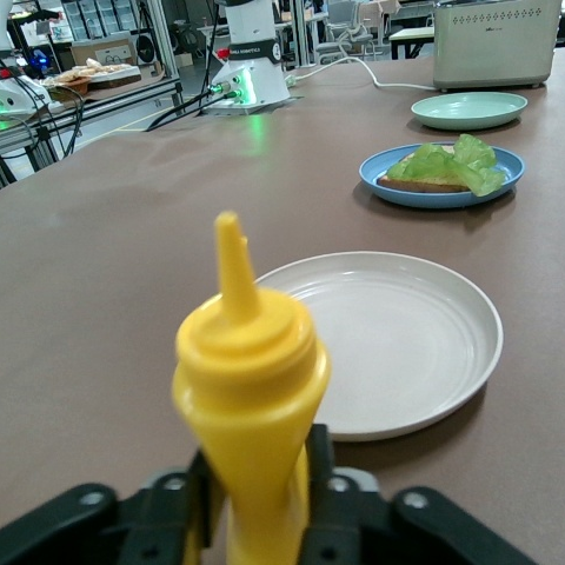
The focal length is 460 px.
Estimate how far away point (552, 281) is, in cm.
37.9
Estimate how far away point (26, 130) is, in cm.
145.4
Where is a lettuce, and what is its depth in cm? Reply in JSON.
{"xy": [469, 167], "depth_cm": 50.6}
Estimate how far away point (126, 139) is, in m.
1.011
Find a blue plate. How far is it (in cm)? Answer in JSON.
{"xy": [440, 199], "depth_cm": 49.4}
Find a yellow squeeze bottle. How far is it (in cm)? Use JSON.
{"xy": [252, 373], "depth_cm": 10.8}
